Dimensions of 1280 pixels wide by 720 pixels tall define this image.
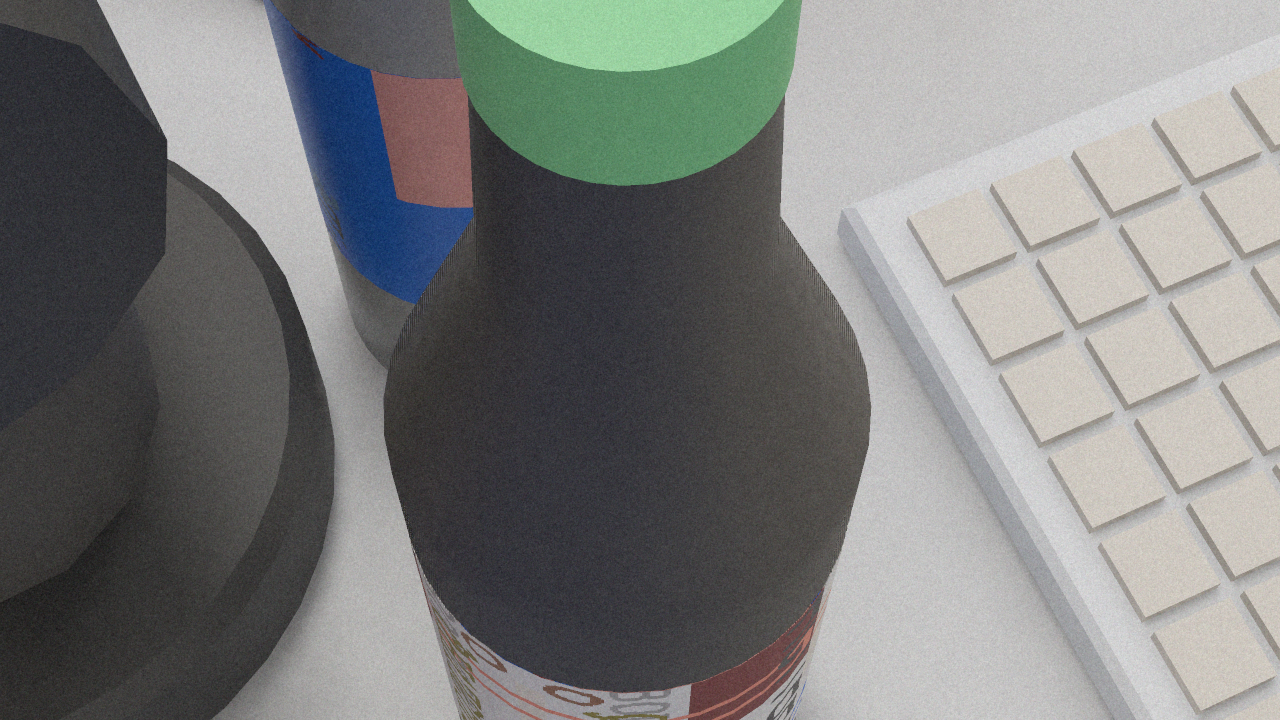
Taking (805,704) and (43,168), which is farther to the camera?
(805,704)

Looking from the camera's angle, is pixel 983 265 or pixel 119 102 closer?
pixel 119 102

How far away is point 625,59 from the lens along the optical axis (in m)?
0.15

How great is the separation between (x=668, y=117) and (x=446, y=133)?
14.9 centimetres

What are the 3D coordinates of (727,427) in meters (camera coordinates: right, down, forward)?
(0.009, 0.007, 0.210)

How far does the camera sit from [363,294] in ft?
1.22

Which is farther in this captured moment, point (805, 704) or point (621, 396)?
point (805, 704)

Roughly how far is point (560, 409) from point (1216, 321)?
21.6cm

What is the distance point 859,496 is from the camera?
387mm

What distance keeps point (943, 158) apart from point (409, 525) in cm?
20.8

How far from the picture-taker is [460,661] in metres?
0.28

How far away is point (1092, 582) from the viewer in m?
0.36

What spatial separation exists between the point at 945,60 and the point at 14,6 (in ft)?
0.87

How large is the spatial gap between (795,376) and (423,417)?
0.04m

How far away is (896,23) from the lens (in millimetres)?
436

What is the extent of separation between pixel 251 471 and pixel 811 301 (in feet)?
0.53

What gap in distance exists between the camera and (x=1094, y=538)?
36.8cm

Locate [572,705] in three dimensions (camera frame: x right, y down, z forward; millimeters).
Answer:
(-9, 45, 259)

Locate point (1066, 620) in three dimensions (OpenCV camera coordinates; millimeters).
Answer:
(80, 49, 370)

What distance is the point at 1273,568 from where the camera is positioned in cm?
36.6

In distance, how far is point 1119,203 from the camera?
0.40 meters
